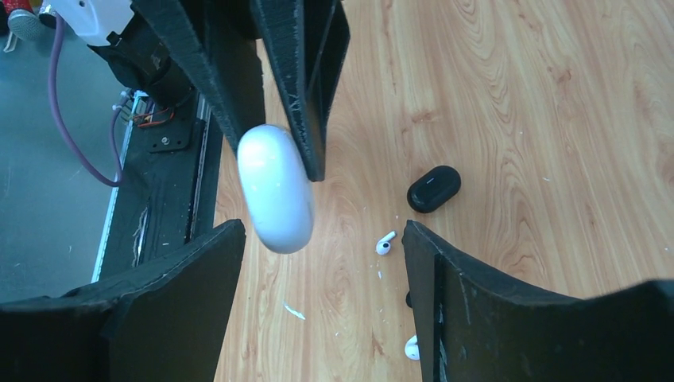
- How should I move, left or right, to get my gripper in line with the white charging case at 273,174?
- left
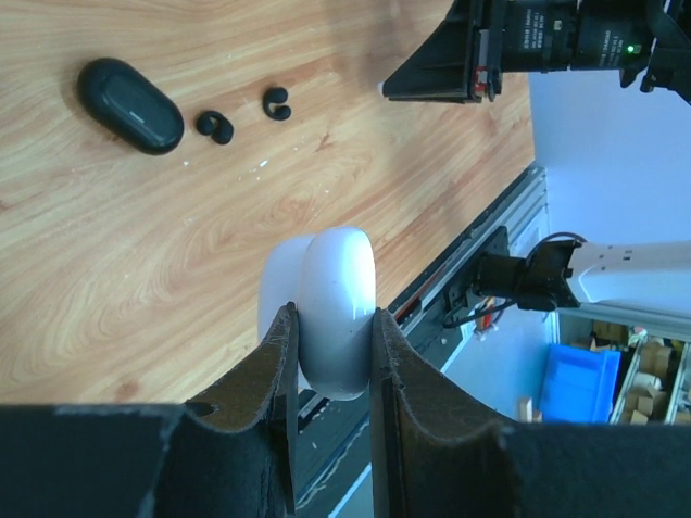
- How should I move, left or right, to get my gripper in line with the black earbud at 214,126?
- left
